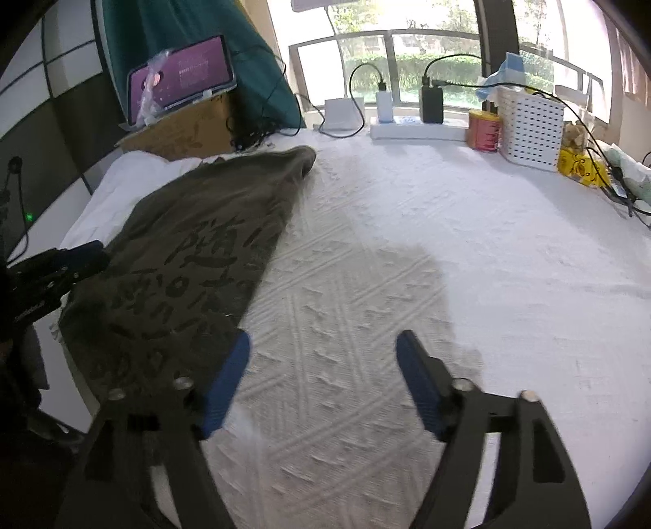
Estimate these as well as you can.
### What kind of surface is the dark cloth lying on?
A table covered with a white patterned cloth

### Taking 4 inches as the threshold, is pixel (225, 255) beyond it from the camera? Reply YES or NO.
YES

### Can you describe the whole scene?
A dark, patterned piece of fabric lies spread out on the left of a white-covered table, with black and blue gripper fingers in the foreground. Along the back are a propped-up screen, plugs and cables, a red container, a white basket and a yellow packet. Bright windows behind them look out on railings and greenery.

### Next: the red tin at (483, 130) or the tablet screen at (183, 77), which is closer to the camera?
That would be the red tin.

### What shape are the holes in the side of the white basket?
Small and round

### distance from the tablet screen at (183, 77) to the red tin at (483, 130)?
That's roughly 22.4 inches.

### How far does pixel (143, 388) lie from the point of view of this shot?
Roughly 5.0 inches from the viewpoint.

